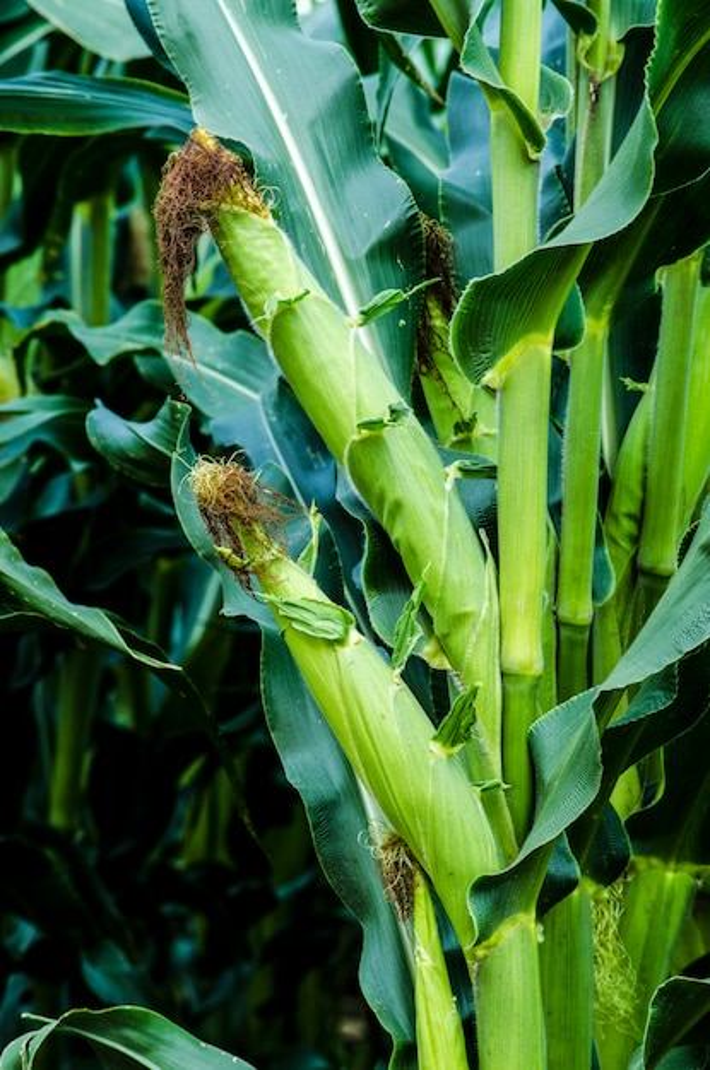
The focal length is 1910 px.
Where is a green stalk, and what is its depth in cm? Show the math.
Pixel: (517, 556)
Edge pixels: (517, 0), (517, 1069)
Apparent size = 1069 - 0 = 1069 px
Real size: about 49.7 cm
Depth = focal length * real size / apparent size = 1910 * 49.7 / 1069 = 88.8 cm
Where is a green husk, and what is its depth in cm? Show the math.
Pixel: (331, 387)
Edge pixels: (177, 156), (485, 684)
Apparent size = sqrt((485 - 177)^2 + (684 - 156)^2) = 611 px
Real size: about 28.1 cm
Depth = focal length * real size / apparent size = 1910 * 28.1 / 611 = 87.8 cm
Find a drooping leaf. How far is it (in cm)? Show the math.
Pixel: (341, 841)
Edge pixels: (269, 633), (416, 1064)
Apparent size = sqrt((416 - 269)^2 + (1064 - 633)^2) = 455 px
Real size: about 22.8 cm
Depth = focal length * real size / apparent size = 1910 * 22.8 / 455 = 95.7 cm
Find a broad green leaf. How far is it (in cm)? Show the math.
Pixel: (551, 265)
Edge pixels: (466, 371), (654, 129)
Apparent size = sqrt((654 - 466)^2 + (371 - 129)^2) = 306 px
Real size: about 13.8 cm
Depth = focal length * real size / apparent size = 1910 * 13.8 / 306 = 86.1 cm
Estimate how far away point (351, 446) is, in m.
0.87
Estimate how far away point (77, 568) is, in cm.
153.9
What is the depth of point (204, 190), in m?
0.88
